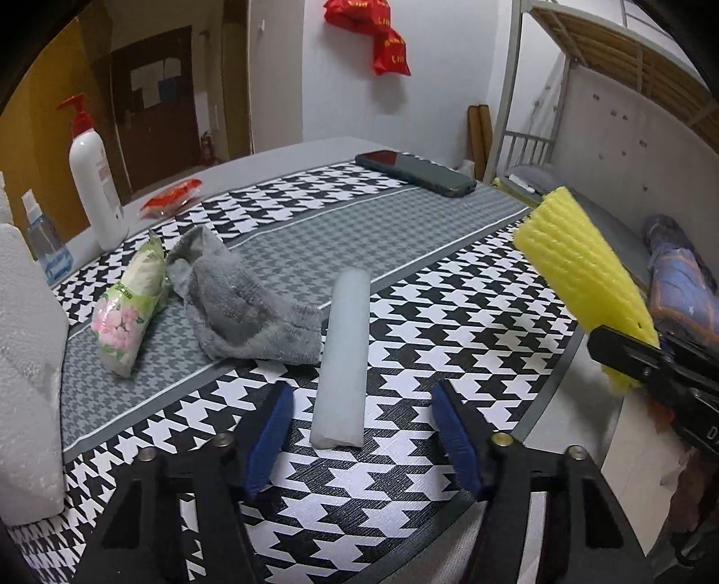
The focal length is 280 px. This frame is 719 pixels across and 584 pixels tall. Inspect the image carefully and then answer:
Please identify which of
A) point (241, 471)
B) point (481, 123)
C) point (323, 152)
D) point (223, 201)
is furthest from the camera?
point (481, 123)

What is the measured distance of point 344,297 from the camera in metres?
0.16

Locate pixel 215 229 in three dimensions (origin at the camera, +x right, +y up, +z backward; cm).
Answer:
(-14.2, 8.1, -23.4)

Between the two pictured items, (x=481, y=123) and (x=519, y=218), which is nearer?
(x=519, y=218)

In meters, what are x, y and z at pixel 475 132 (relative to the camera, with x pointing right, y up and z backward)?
(0.888, 1.407, -1.687)

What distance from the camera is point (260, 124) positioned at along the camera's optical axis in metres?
1.41

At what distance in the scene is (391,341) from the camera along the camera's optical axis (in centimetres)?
15.4

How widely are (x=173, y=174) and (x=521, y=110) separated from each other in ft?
12.67

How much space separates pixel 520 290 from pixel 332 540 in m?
0.20

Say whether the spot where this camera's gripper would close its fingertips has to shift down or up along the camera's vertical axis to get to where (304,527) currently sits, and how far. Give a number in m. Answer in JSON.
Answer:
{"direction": "down", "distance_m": 0.053}

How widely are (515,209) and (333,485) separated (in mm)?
356

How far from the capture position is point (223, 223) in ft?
0.79

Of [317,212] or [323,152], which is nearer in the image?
[317,212]

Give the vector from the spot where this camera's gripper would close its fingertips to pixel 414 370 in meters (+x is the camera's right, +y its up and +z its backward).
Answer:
(0.028, 0.005, -0.011)

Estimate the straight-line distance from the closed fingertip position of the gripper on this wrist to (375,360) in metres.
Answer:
0.02

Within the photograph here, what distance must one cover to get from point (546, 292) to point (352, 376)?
0.18 m

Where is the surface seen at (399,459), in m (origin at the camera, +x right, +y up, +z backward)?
(0.017, -0.065, -0.109)

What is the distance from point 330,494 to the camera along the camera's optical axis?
97 mm

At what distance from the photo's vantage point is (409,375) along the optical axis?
13.9 centimetres

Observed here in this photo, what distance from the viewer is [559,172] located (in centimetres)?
144.9

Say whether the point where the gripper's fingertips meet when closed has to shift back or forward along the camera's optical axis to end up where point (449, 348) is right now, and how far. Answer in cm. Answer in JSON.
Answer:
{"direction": "forward", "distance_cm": 2.1}

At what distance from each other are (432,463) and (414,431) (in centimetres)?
1.8

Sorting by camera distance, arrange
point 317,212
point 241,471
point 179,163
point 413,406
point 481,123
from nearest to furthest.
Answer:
point 241,471
point 413,406
point 317,212
point 481,123
point 179,163

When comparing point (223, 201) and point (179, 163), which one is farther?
point (179, 163)

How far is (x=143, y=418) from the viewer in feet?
0.35

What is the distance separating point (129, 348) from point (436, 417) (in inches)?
6.65

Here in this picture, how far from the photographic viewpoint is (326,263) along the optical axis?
19.9cm
